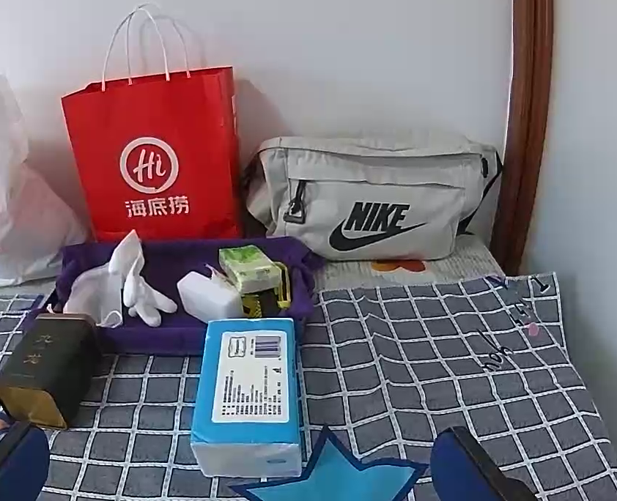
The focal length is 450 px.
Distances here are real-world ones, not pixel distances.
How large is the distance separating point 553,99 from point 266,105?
1.586 ft

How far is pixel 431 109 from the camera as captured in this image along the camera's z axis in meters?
0.729

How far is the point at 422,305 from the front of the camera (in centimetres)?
58.4

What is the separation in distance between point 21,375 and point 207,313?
229 millimetres

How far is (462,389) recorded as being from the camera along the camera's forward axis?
44.8cm

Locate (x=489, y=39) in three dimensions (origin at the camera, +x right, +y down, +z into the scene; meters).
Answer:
(0.320, -0.365, 0.674)

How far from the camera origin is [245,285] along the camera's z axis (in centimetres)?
52.2

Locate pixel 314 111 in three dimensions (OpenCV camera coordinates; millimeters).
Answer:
(15, -226, 714)

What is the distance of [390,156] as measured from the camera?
632 millimetres

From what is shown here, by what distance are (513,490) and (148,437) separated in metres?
0.390

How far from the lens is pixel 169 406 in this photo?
1.386 ft

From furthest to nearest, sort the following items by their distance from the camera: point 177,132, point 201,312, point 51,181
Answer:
point 51,181 → point 177,132 → point 201,312

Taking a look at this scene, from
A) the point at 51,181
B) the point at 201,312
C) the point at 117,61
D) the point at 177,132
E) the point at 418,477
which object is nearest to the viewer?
the point at 418,477

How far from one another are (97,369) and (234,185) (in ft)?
1.060

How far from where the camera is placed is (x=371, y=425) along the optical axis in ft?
1.341

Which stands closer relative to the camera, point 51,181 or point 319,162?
point 319,162

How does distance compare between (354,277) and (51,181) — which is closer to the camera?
(354,277)

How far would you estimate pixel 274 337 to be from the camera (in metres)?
0.437

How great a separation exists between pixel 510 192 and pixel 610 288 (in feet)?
0.940

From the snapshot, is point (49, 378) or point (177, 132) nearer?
point (49, 378)

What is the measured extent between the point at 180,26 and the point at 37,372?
1.761 ft

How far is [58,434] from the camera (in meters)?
0.378

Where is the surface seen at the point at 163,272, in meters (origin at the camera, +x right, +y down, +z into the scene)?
(-0.210, 0.030, 0.632)
